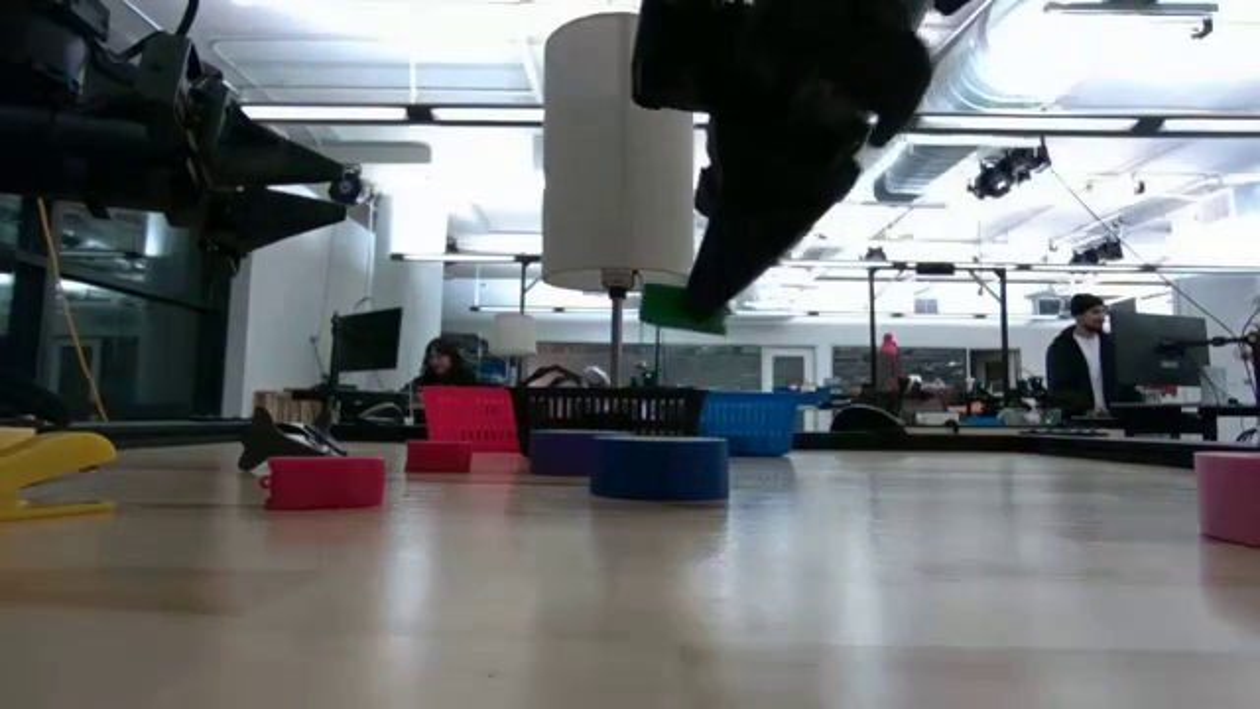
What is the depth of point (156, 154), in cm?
35.9
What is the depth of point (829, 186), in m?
0.25
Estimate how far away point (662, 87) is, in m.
0.30
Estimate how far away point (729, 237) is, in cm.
26.9
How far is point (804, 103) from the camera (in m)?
0.23
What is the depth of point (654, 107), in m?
0.32
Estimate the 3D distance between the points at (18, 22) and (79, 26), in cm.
3.2
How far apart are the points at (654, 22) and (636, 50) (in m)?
0.01
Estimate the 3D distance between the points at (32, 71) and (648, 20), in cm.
38.5
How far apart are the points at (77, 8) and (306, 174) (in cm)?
16.7
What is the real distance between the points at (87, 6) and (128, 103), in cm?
14.5
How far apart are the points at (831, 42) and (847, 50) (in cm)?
0.5
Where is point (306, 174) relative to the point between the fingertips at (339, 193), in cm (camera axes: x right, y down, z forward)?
-0.5, -0.3, -3.7
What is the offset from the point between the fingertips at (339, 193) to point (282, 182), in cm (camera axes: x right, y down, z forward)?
-1.8, 0.3, -4.1
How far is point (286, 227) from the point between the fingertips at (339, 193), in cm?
4.6
